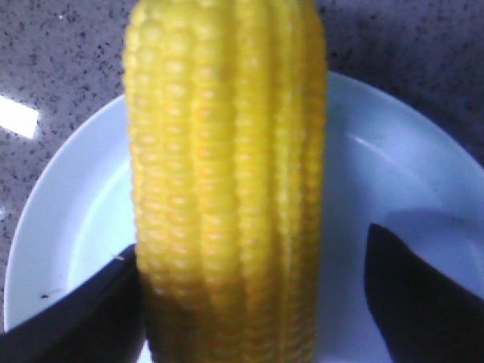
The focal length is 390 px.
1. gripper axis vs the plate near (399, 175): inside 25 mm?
no
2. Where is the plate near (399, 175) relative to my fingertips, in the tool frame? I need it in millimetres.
right by 44 mm; up by 21 mm; forward by 21 mm
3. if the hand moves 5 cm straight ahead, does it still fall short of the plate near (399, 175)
no
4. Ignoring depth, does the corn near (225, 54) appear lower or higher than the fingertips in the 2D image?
higher
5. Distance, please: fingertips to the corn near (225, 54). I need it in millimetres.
64 mm
